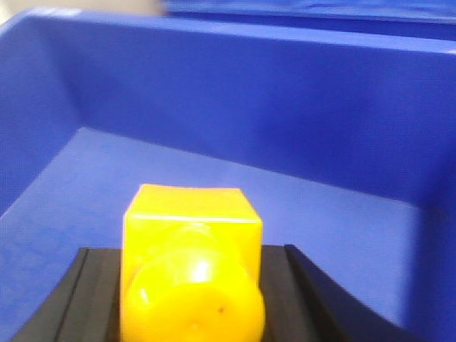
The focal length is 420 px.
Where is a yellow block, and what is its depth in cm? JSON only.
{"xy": [192, 307], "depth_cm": 7.9}
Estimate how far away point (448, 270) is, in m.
0.327
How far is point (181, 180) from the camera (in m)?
0.500
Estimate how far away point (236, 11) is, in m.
0.442
